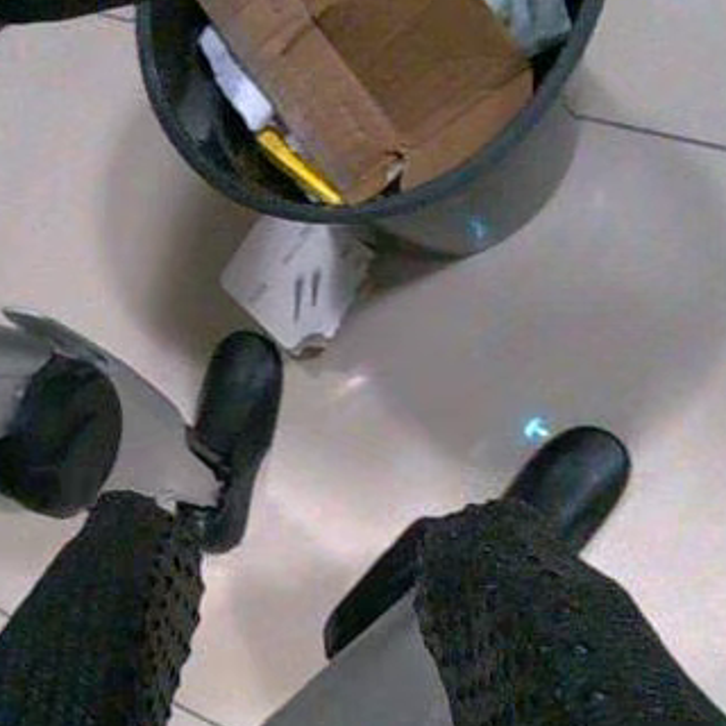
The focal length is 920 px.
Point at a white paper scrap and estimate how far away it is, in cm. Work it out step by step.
Pixel: (293, 282)
Opposite edges: (244, 241), (348, 310)
Size in the image = √((348 - 244)² + (310 - 241)²) = 125 px
Physical size ≈ 9.3 cm
Depth = focal length × physical size / size in the image = 920 × 9.3 / 125 = 68.4 cm
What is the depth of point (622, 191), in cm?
62.4
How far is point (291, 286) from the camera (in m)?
0.67
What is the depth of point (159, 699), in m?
0.08
